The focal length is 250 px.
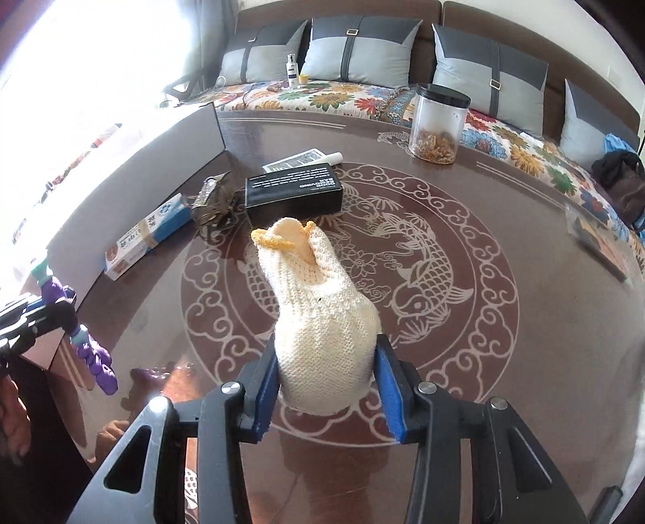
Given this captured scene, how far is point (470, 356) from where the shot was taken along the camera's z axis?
0.573ft

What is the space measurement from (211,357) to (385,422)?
14.7 cm

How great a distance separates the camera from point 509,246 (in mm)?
238

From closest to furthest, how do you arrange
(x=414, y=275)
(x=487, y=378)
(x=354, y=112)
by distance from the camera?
(x=487, y=378), (x=414, y=275), (x=354, y=112)

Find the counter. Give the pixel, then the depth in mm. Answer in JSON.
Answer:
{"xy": [504, 363], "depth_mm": 167}

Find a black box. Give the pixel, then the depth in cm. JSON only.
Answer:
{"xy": [294, 194], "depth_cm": 24.1}

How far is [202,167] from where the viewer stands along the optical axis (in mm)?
360

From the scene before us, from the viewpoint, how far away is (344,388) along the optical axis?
0.097 meters

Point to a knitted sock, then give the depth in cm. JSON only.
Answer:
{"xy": [323, 306], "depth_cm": 10.5}

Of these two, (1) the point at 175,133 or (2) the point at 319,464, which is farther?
(1) the point at 175,133

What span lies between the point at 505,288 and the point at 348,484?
0.229 metres

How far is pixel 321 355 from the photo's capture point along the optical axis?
0.309ft

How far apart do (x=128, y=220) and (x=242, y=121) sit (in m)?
0.372

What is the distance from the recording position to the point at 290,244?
0.124 meters

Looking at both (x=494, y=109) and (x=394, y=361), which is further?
(x=494, y=109)

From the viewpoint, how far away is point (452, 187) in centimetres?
29.9

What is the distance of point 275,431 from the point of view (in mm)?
152

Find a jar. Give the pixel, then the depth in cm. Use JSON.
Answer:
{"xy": [440, 121], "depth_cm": 28.7}

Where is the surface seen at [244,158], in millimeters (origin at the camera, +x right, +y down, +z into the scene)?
(-137, -196, 363)

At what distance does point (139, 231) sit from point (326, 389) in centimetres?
29.8

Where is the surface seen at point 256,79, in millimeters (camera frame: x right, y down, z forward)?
(-396, -1109, 1030)
